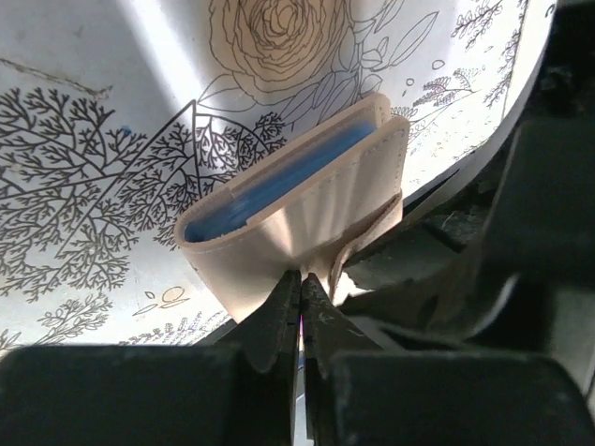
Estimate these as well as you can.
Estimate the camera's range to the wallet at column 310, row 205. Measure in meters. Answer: About 0.121 m from the camera.
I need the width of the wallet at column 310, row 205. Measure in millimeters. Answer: Roughly 77 mm.
